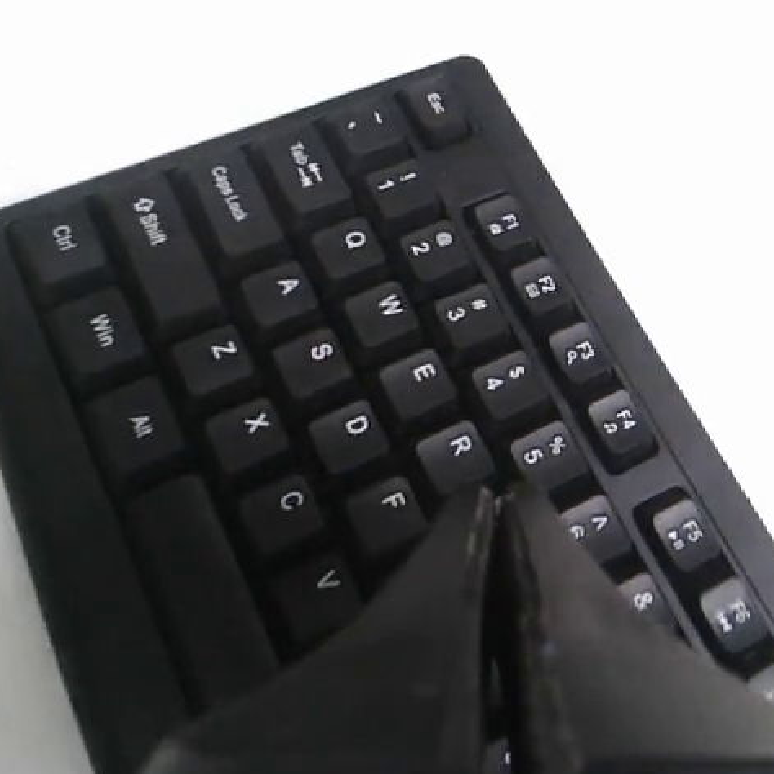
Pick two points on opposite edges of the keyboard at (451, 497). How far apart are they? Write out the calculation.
Physical size ≈ 14.4 cm
Edge pixels: (50, 632), (694, 417)
Size in pixels = √((694 − 50)² + (632 − 417)²) = 679 px
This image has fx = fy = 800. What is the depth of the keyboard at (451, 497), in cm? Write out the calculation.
Distance = focal length × physical size / size in pixels = 800 × 14.4 / 679 = 17.0 cm
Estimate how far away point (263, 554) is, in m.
0.17
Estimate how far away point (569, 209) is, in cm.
20.6
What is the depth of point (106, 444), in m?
0.17
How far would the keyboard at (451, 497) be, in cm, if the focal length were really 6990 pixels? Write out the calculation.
Distance = focal length × physical size / size in pixels = 6990 × 14.4 / 679 = 148.2 cm
